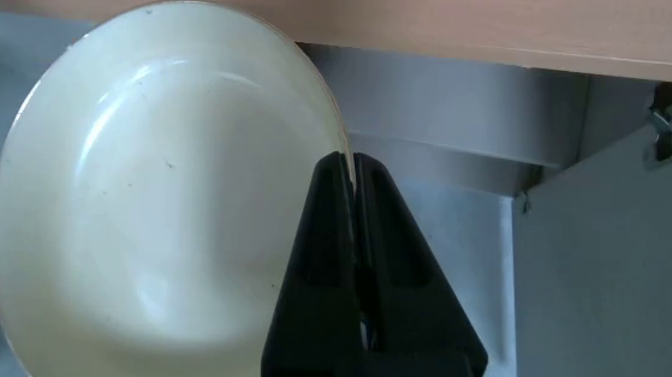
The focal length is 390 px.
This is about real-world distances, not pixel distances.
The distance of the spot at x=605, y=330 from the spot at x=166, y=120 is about 428 millimeters.
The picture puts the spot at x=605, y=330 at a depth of 386 millimeters.
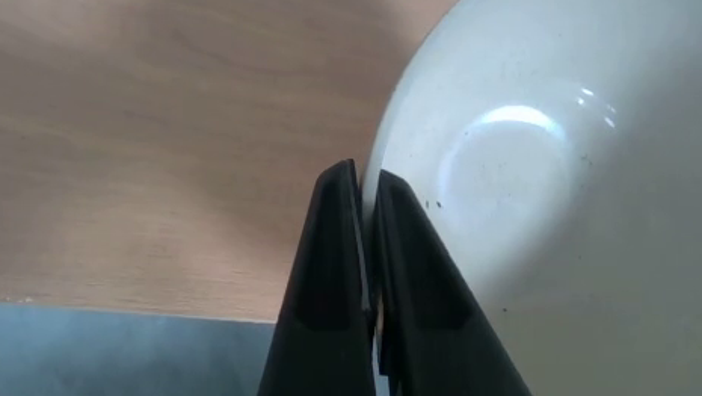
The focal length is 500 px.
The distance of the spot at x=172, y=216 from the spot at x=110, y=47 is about 69 millimeters.
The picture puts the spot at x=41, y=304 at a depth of 152 millimeters.
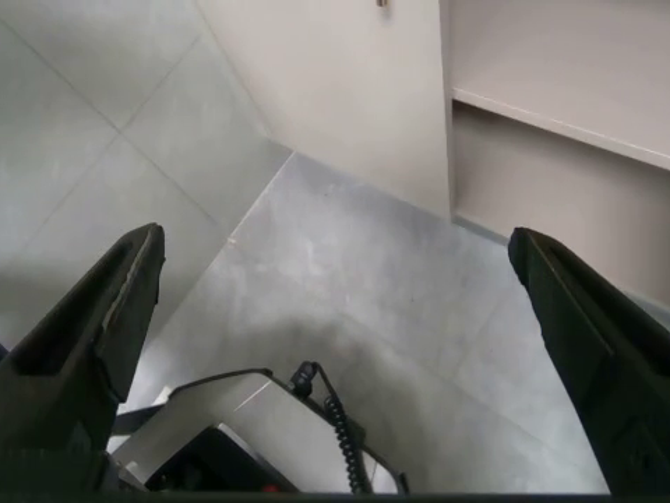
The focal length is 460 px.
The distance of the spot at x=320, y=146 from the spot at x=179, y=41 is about 266 millimeters.
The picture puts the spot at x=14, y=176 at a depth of 587 millimeters.
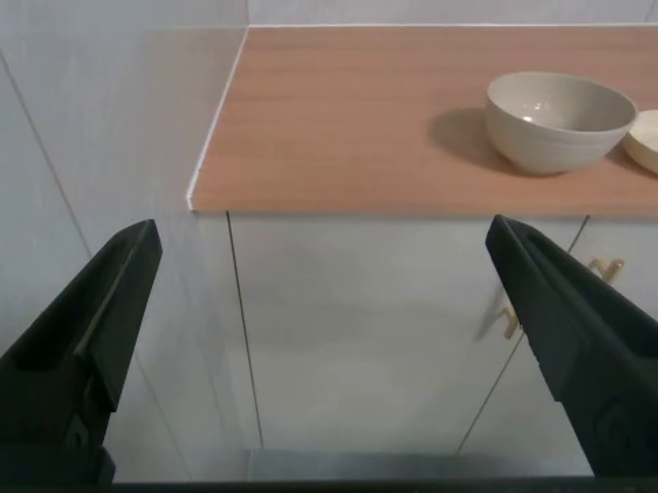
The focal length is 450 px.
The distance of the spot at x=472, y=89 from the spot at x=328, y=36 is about 305 millimeters.
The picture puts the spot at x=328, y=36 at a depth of 830 millimeters.
